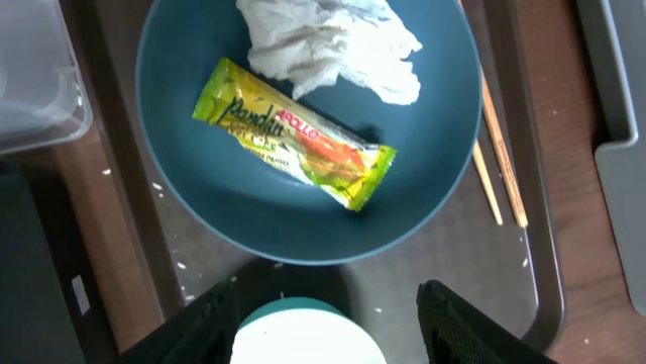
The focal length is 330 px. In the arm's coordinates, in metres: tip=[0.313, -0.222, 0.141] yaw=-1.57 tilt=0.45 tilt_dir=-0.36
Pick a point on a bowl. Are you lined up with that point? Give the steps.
Bowl: pixel (275, 215)
Where the gripper would land: (291, 226)
Error right in the picture ≈ -0.011 m
Error up in the picture ≈ 0.006 m
Picture right, in the arm's axes = (cos(yaw), sin(yaw)) = (cos(-1.57), sin(-1.57)) = (0.001, -1.000)
Picture up, in the arm's axes = (-sin(yaw), cos(yaw)) = (1.000, 0.001)
Move = error right × picture right + error up × picture up = -0.011 × (0.001, -1.000) + 0.006 × (1.000, 0.001) = (0.006, 0.011) m
Goal = tip + move = (0.313, -0.222) + (0.006, 0.011) = (0.319, -0.211) m
Length of the move = √(0.006² + 0.011²) = 0.013 m
Lined up (within 0.02 m)? 0.013 < 0.02, so yes
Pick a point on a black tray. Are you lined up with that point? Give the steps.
Black tray: pixel (495, 261)
Where the gripper would land: (291, 226)
Error right in the picture ≈ 0.166 m
Error up in the picture ≈ -0.035 m
Picture right, in the arm's axes = (cos(yaw), sin(yaw)) = (cos(-1.57), sin(-1.57)) = (0.001, -1.000)
Picture up, in the arm's axes = (-sin(yaw), cos(yaw)) = (1.000, 0.001)
Move = error right × picture right + error up × picture up = 0.166 × (0.001, -1.000) + (-0.035) × (1.000, 0.001) = (-0.035, -0.166) m
Goal = tip + move = (0.313, -0.222) + (-0.035, -0.166) = (0.278, -0.388) m
Length of the move = √((-0.035)² + (-0.166)²) = 0.170 m
Lined up (within 0.02 m)? 0.170 ≥ 0.02, so no
